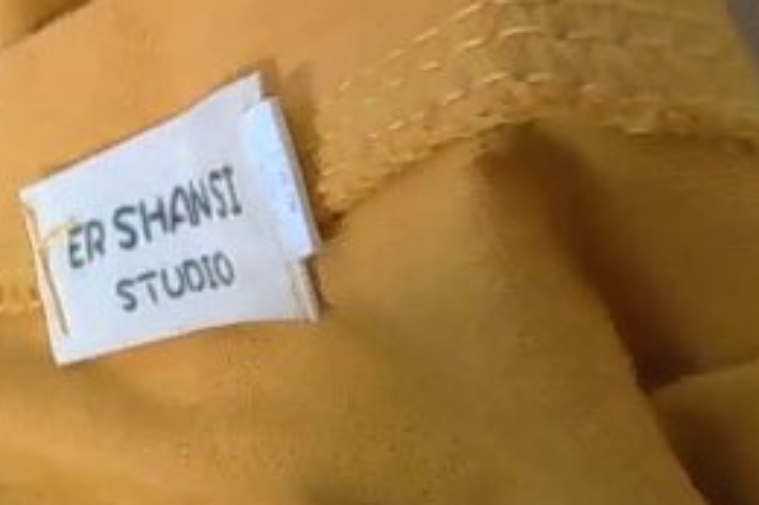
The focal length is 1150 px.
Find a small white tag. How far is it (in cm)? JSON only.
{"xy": [173, 220], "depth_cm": 9.1}
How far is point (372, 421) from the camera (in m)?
0.080
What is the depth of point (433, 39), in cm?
7.5
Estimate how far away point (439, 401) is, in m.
0.076
